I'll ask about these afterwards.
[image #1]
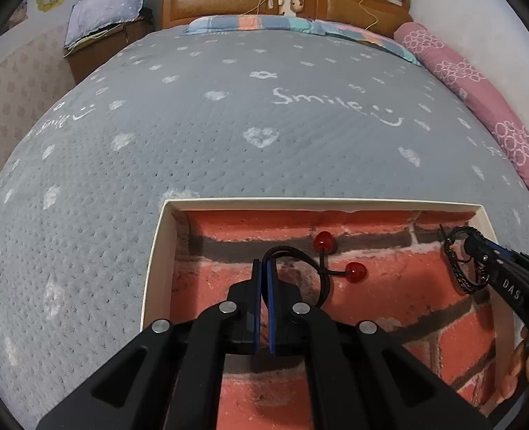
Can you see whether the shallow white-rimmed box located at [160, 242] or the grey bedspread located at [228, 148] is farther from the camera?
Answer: The grey bedspread.
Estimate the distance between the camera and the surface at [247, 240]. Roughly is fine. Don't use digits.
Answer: Sixteen centimetres.
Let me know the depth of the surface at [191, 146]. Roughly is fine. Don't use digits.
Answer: Twenty-two centimetres.
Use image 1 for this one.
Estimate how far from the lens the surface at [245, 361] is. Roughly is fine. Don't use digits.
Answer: Eleven centimetres.
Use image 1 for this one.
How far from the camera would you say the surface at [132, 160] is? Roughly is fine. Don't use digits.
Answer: Twenty-one centimetres.
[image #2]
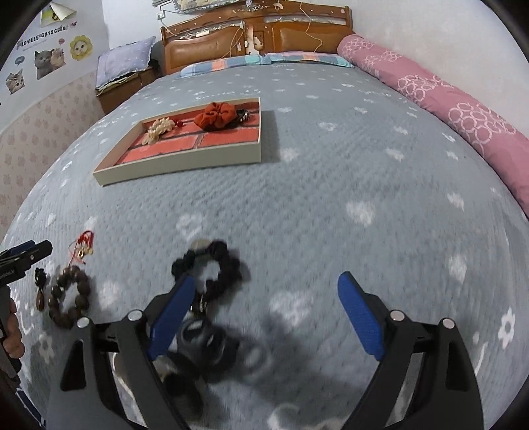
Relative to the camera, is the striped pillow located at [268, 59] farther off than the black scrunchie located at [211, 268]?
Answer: Yes.
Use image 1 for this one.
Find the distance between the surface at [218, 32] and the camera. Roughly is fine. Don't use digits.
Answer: Sixty-nine centimetres.
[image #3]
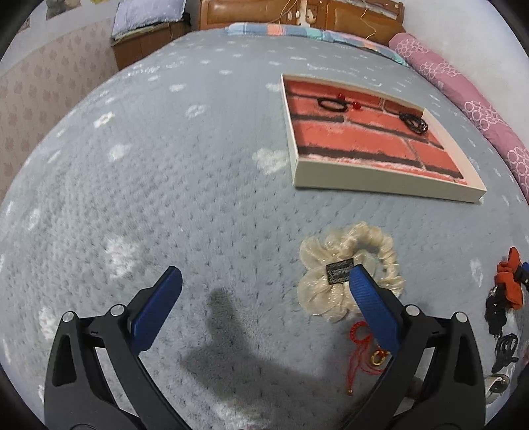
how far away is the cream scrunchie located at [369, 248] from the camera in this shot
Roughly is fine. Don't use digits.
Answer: Fifteen centimetres.
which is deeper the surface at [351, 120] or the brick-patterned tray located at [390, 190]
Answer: The surface at [351, 120].
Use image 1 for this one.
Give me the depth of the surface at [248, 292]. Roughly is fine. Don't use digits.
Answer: Nine centimetres.
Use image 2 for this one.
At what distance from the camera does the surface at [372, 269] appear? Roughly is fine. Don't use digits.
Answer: Seventeen centimetres.
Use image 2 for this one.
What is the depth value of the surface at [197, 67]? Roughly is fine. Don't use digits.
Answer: One hundred thirteen centimetres.
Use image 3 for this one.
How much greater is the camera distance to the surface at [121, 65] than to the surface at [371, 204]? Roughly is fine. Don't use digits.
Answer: Ninety-one centimetres.
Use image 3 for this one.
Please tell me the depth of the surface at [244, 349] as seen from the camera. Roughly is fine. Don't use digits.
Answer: Eleven centimetres.
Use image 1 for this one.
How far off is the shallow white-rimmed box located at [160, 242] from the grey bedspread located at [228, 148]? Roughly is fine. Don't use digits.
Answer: Thirteen centimetres.
